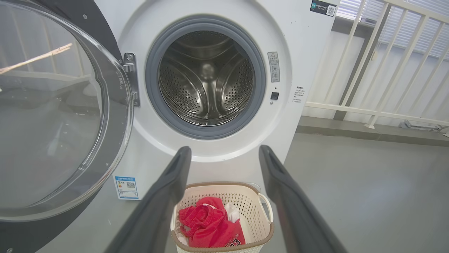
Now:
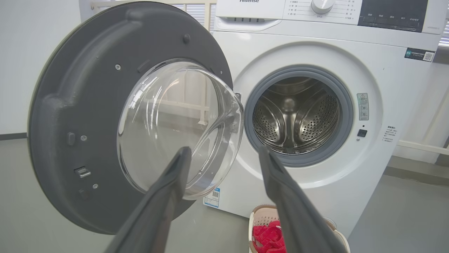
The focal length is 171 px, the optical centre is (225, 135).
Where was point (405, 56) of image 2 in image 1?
[311, 9]
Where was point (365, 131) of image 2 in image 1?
[277, 94]
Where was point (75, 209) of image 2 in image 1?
out of view
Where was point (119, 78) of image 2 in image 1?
out of view
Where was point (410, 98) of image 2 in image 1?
[315, 56]
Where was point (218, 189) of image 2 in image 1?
[132, 179]
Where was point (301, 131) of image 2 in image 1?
[224, 100]
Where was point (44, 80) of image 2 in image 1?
out of view
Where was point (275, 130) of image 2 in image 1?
[197, 101]
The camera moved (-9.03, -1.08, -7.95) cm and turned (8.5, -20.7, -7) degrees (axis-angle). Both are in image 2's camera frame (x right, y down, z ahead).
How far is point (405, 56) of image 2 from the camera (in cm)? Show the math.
Same point in image 1: (311, 9)
Lens distortion: too large to triangulate
Estimated depth ≈ 41.3 cm
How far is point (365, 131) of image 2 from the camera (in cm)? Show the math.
Same point in image 1: (277, 94)
Lens distortion: small
Without the rotation = (277, 94) rotated by (-8.5, 20.7, 7) degrees = (359, 127)
Shift in x = 359 - 365 = -6 px, too small to triangulate
Estimated depth ≈ 51.0 cm
